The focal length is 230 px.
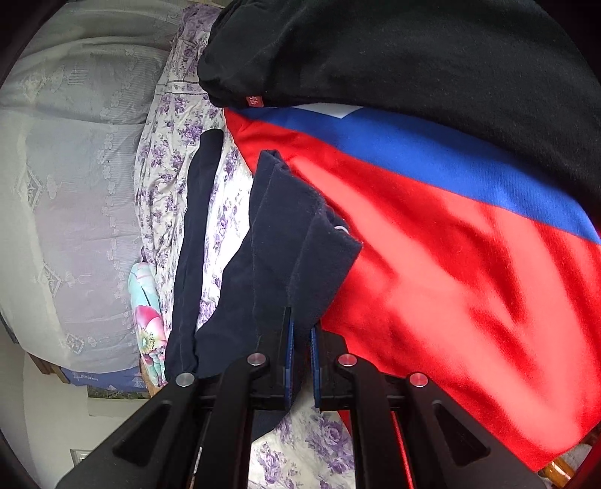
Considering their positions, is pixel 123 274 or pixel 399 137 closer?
pixel 399 137

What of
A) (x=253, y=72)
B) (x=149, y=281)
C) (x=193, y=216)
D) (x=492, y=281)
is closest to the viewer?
(x=492, y=281)

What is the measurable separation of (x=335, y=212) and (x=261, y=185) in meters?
0.073

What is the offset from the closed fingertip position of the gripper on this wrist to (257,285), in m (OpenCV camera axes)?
(-0.036, -0.013, 0.050)

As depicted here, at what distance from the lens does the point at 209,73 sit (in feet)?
0.587

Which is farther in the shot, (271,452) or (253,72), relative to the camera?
(271,452)

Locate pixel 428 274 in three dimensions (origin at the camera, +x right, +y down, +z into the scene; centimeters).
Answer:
(5.6, 0.8, 9.2)

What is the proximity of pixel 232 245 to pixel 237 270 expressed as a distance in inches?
1.44

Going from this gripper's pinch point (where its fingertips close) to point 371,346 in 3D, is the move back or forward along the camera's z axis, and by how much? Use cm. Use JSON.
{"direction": "back", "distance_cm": 2.0}

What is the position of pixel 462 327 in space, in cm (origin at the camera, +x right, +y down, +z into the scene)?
(6.7, 3.0, 7.6)

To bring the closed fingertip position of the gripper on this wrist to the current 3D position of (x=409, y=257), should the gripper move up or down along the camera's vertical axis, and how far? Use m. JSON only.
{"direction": "up", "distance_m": 0.036}

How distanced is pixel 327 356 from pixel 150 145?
2.482 feet

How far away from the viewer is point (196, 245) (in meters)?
0.369

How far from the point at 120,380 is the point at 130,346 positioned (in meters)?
0.570

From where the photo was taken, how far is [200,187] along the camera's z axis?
36.4 cm

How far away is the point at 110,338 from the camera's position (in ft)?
3.051

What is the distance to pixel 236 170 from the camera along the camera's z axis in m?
0.271

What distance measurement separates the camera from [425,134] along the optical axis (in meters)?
0.085

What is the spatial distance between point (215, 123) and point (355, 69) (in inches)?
15.71

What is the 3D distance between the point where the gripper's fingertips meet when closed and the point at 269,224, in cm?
6.9

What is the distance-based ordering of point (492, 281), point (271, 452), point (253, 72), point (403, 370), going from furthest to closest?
1. point (271, 452)
2. point (253, 72)
3. point (403, 370)
4. point (492, 281)

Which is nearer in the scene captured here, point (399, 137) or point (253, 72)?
point (399, 137)

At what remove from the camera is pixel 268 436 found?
0.676 ft

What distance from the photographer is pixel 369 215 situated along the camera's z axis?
0.389ft

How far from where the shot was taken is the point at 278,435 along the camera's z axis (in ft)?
0.628

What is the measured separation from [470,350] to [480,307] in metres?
0.018

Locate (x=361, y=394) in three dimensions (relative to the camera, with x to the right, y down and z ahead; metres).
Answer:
(0.018, 0.041, 0.058)
